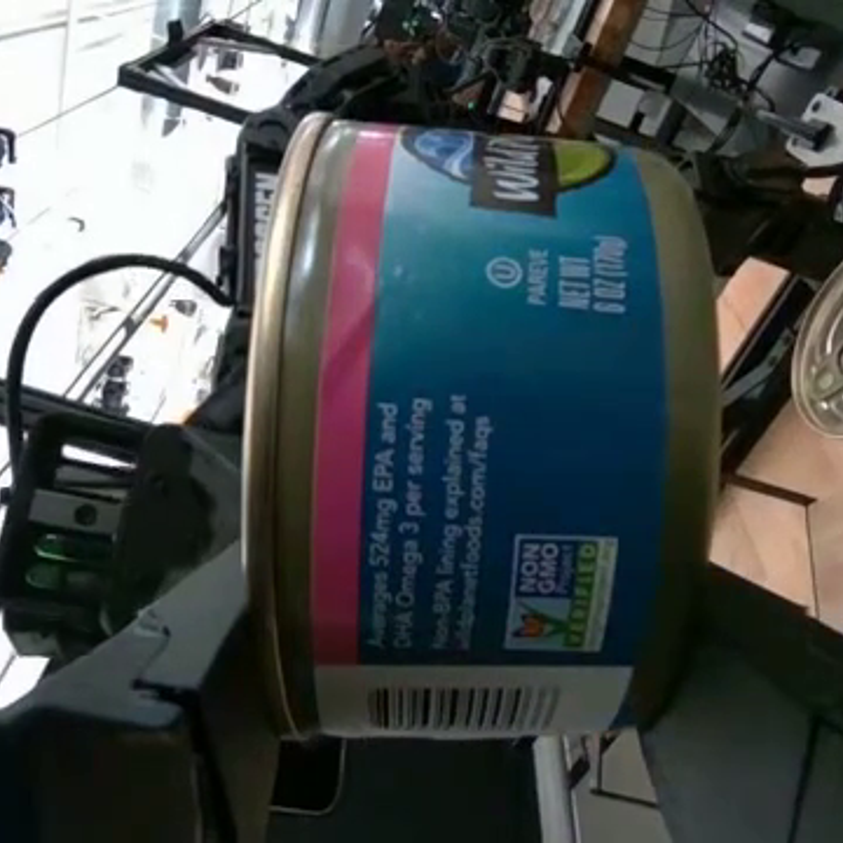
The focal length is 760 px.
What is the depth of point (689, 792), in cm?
8.0
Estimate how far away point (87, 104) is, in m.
3.721
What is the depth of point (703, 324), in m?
0.076
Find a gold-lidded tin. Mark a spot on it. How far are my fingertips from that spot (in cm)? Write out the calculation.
Where the fingertips would meet: at (461, 551), depth ~ 10.9 cm
Gold-lidded tin: at (474, 549), depth ~ 7.4 cm
Forward = object depth - fingertip depth = 7.4 - 10.9 = -3.5 cm
Right of the fingertips ~ -0.2 cm
Down from the fingertips ~ -0.6 cm
Total distance = sqrt(forward**2 + right**2 + down**2) = sqrt((-3.5)**2 + (-0.2)**2 + (-0.6)**2) = 3.6 cm
